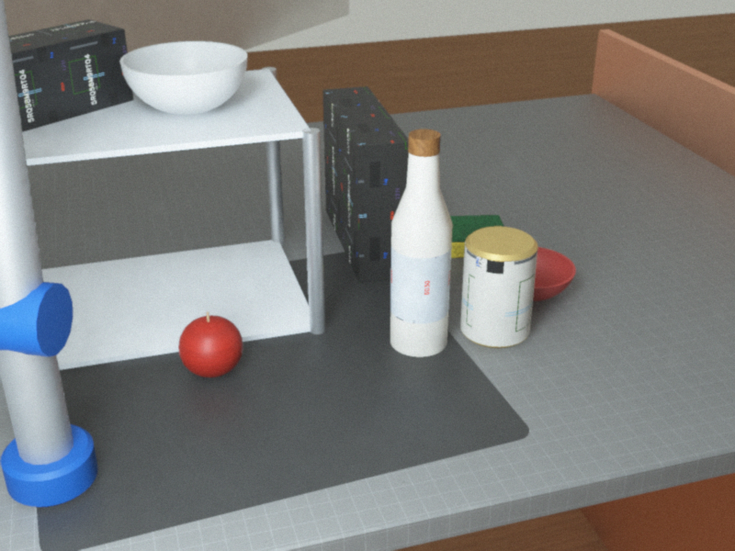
From this vantage point, how far off is the can located at (498,286)?
927 mm
From this vantage point, how far off is the box located at (363,177)?
1025 mm
From this vantage point, how far off is the bowl located at (185,87)?
884 mm
From this vantage point, how far off is the spot at pixel (134,51)?
951 mm
From this vantage point, how far off is the bottle located at (421,254)?
895 mm
